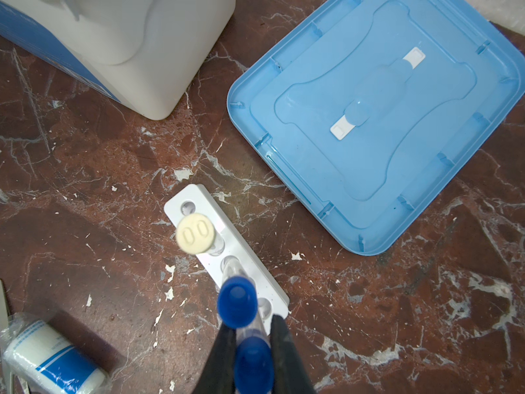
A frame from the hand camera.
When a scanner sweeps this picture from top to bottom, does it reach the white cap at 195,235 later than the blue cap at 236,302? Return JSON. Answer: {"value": "no"}
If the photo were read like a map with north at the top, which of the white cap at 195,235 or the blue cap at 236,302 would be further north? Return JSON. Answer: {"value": "the white cap"}
